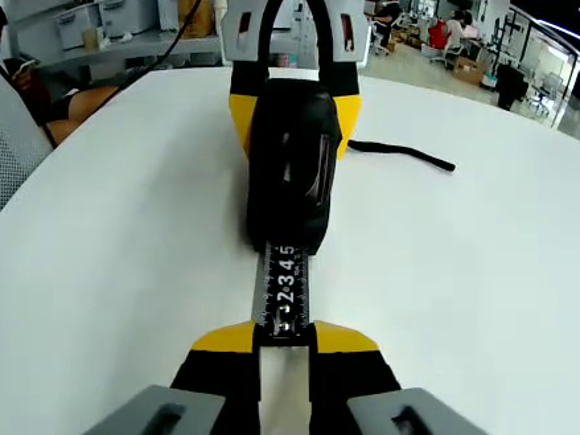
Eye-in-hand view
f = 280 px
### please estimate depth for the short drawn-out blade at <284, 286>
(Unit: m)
0.139 m.

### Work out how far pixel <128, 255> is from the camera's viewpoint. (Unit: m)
Its depth is about 0.154 m.

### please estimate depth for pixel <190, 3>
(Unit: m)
It's roughly 0.693 m from the lens.

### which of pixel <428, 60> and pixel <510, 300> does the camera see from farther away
Pixel <428, 60> is more distant.

